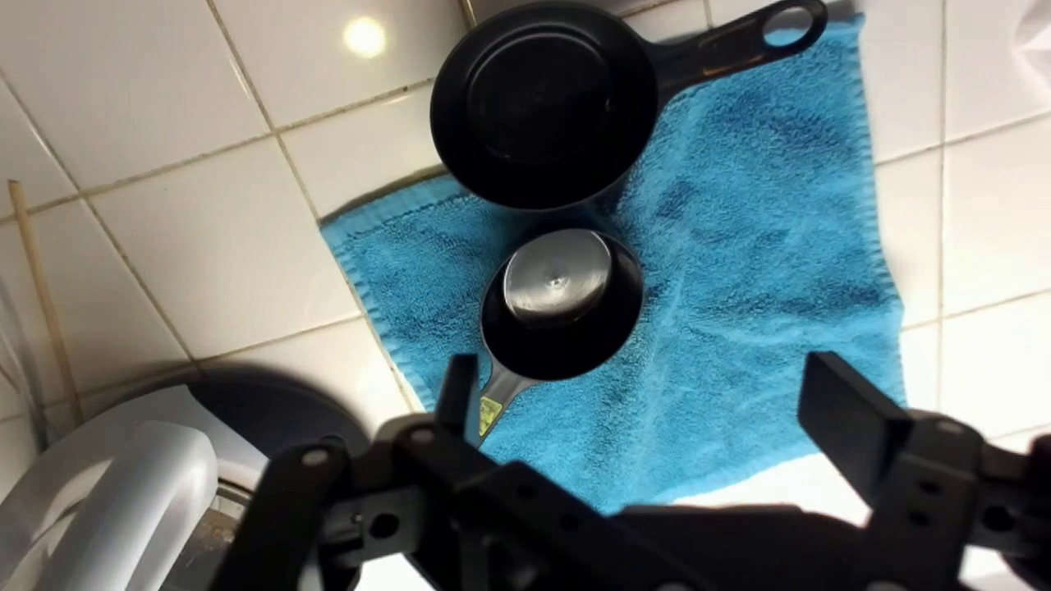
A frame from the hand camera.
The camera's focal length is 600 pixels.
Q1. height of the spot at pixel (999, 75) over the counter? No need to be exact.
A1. 0 cm

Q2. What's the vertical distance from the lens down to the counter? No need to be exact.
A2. 32 cm

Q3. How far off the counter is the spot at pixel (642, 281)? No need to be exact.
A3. 2 cm

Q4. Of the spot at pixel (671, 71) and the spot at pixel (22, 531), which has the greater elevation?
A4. The spot at pixel (22, 531)

